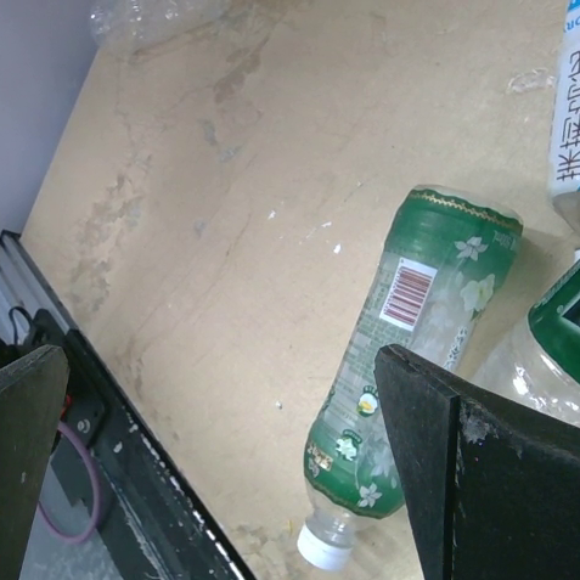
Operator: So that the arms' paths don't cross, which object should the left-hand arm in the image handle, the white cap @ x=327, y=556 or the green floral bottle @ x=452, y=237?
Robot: the white cap
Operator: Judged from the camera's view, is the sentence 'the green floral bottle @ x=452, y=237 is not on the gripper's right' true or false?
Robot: false
